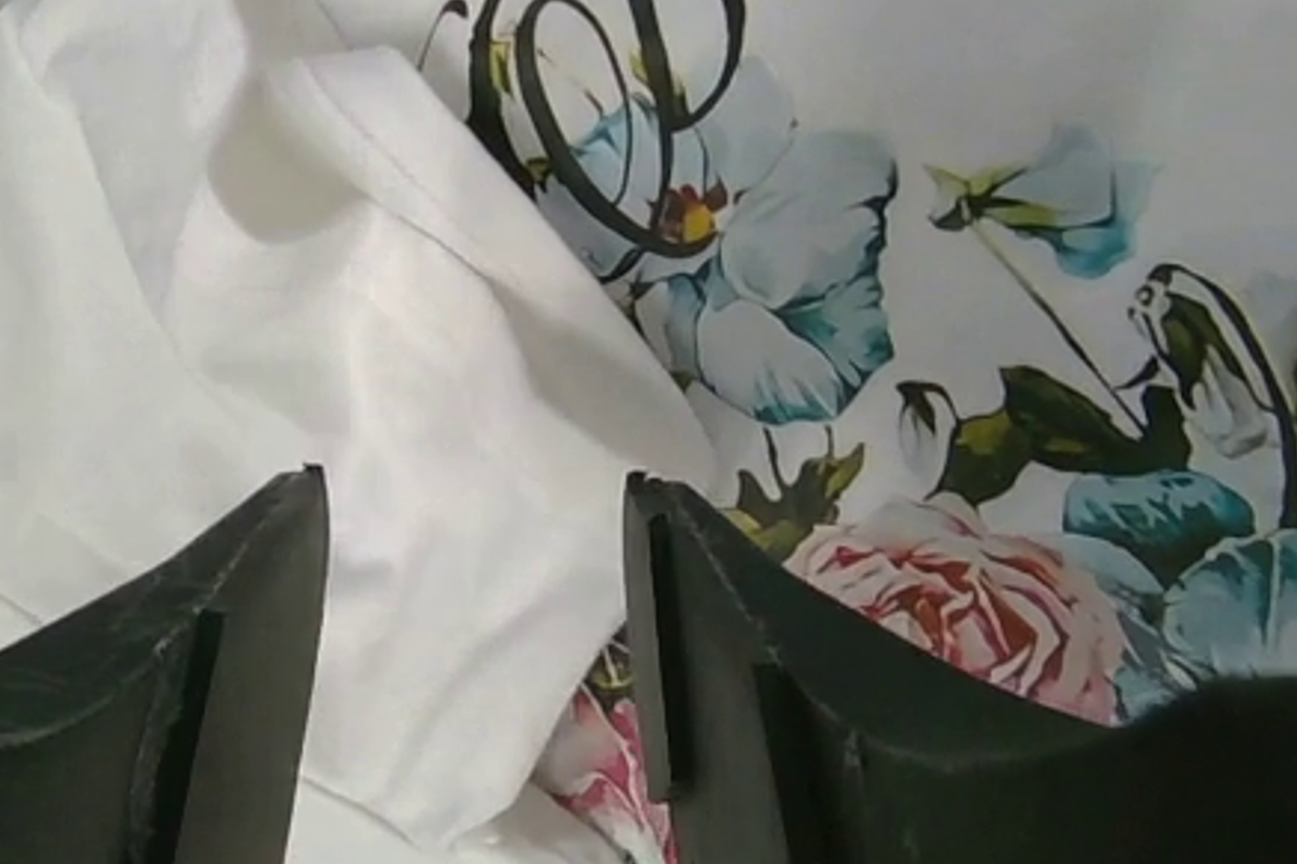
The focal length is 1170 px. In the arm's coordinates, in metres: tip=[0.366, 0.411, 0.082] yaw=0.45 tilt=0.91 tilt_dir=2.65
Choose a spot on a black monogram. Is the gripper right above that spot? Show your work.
Black monogram: pixel (651, 19)
Where the gripper would land: (675, 434)
Gap right in the image ≈ -0.007 m
Gap up in the image ≈ 0.066 m
Image right, in the arm's axes = (cos(yaw), sin(yaw)) = (cos(0.45), sin(0.45)) = (0.900, 0.435)
Image up, in the arm's axes = (-sin(yaw), cos(yaw)) = (-0.435, 0.900)
Move = gap right · image right + gap up · image up = -0.007 · (0.900, 0.435) + 0.066 · (-0.435, 0.900) = (-0.035, 0.056) m
New position = tip + move = (0.366, 0.411) + (-0.035, 0.056) = (0.331, 0.467) m
Distance to move = √((-0.035)² + 0.056²) = 0.066 m
Lined up (within 0.02 m)? 0.066 ≥ 0.02, so no
